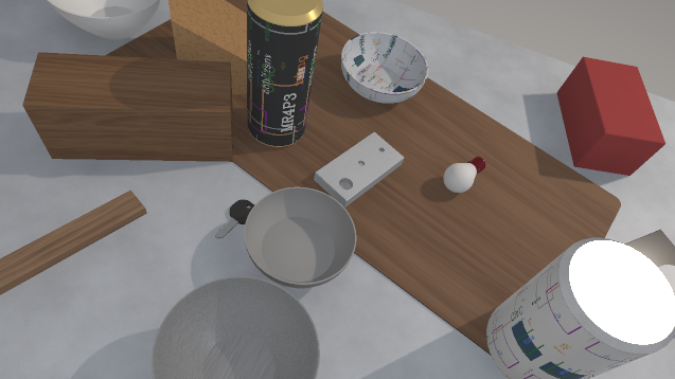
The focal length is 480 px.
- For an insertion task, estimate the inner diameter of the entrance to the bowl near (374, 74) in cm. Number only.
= 8.3
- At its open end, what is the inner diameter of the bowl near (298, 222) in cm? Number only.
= 8.2
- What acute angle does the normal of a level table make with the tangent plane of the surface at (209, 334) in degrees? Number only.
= 44
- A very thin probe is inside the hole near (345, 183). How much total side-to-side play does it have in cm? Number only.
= 1.2
